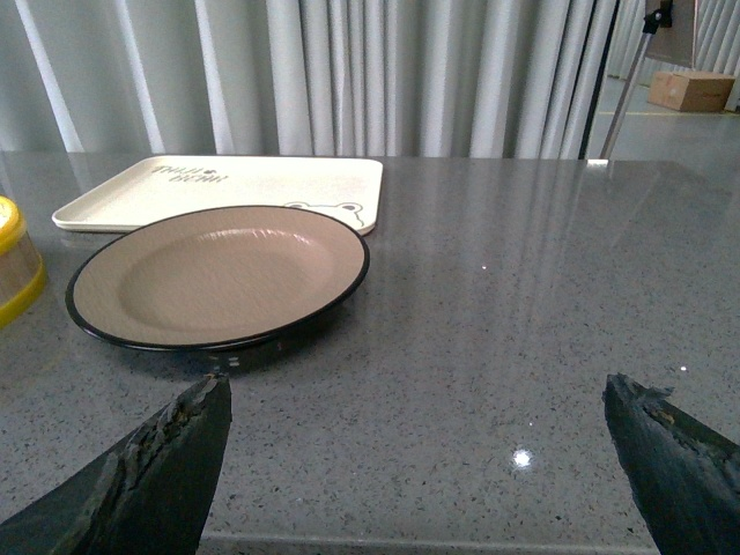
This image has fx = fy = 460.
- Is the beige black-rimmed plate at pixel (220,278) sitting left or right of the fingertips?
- Left
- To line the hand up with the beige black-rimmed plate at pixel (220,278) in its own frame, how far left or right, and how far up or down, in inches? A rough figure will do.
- Left by 5 inches, then down by 5 inches
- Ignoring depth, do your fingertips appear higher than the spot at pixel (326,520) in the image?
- Yes
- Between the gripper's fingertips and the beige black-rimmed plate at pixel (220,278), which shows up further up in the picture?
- The beige black-rimmed plate at pixel (220,278)
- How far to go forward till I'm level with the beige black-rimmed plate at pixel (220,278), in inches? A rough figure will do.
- 10 inches
